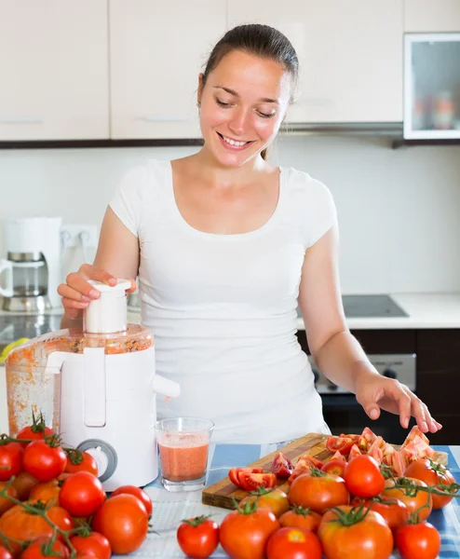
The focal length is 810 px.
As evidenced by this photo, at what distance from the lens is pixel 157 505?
1.05m

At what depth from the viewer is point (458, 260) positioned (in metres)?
3.08

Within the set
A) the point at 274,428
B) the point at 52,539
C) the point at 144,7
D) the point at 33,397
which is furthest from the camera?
the point at 144,7

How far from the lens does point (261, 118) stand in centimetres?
142

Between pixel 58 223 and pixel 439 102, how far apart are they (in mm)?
1397

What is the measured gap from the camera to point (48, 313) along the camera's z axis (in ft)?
9.12

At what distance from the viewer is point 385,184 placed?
305 cm

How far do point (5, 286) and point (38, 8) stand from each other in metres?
0.95

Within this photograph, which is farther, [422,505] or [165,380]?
[165,380]

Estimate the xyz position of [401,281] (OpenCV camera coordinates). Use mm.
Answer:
(658, 9, 3092)

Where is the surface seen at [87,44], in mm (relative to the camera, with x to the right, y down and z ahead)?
(-469, -777, 2668)

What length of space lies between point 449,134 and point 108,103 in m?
1.15

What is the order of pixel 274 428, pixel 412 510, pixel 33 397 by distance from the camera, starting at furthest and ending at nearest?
pixel 274 428 → pixel 33 397 → pixel 412 510

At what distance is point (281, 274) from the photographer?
59.0 inches

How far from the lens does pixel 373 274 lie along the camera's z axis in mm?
3088

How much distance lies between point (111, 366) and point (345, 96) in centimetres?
188

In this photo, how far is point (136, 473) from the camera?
1.08m

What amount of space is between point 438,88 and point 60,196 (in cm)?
141

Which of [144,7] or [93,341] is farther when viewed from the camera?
[144,7]

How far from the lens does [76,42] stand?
105 inches

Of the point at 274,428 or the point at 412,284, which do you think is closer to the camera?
the point at 274,428

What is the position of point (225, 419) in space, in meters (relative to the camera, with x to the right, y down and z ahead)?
(-0.01, 0.25, 1.46)

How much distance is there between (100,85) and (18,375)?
1.77 metres
